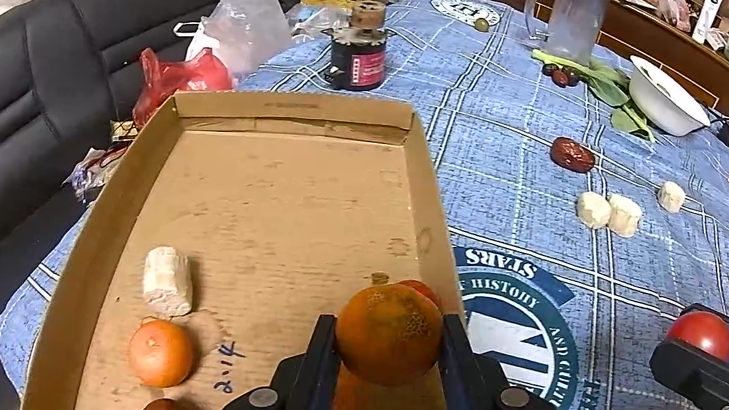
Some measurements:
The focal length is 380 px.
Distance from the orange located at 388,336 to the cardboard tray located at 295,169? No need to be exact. 20 centimeters
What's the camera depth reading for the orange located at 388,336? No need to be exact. 10 centimeters
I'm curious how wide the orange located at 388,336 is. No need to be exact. 3 centimeters
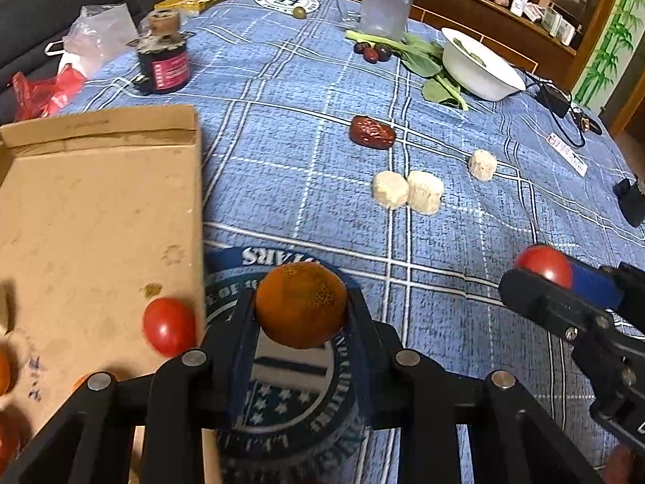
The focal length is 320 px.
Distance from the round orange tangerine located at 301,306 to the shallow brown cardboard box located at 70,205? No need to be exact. 21 centimeters
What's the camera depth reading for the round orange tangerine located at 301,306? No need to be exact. 10 centimeters
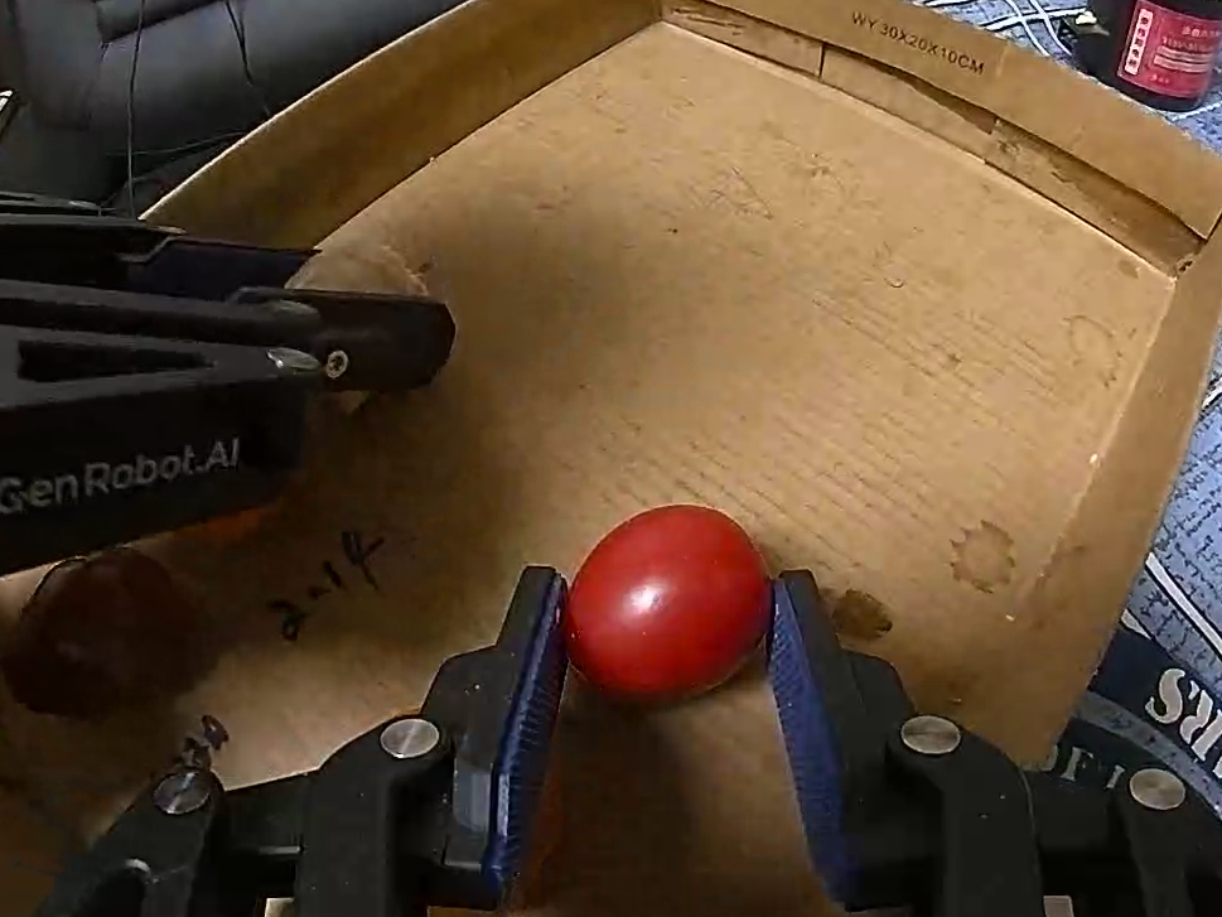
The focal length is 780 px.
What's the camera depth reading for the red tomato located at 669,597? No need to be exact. 11 centimeters
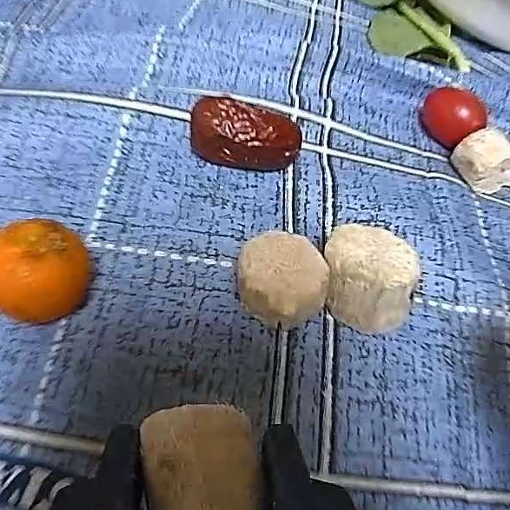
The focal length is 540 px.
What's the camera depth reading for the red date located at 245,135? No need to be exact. 19 centimeters
